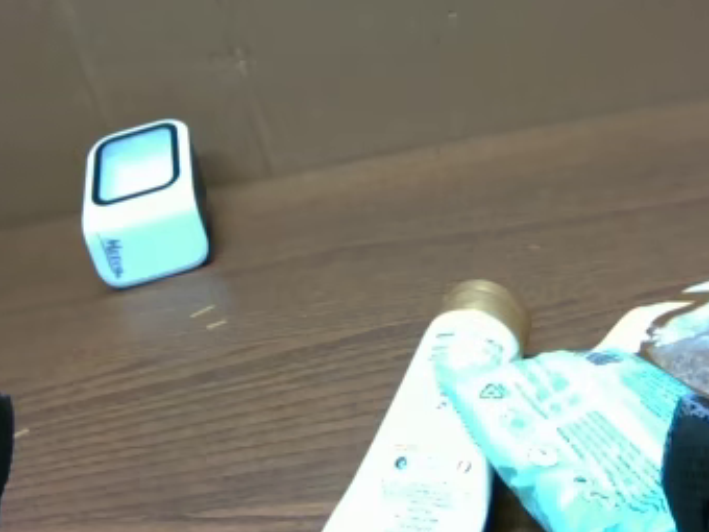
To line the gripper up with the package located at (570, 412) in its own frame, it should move 0.088 meters to the right and 0.111 meters down.
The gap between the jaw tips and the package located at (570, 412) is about 0.187 meters.
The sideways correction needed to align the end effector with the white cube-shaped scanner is 0.148 meters to the left.
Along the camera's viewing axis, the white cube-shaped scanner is 0.516 meters out.
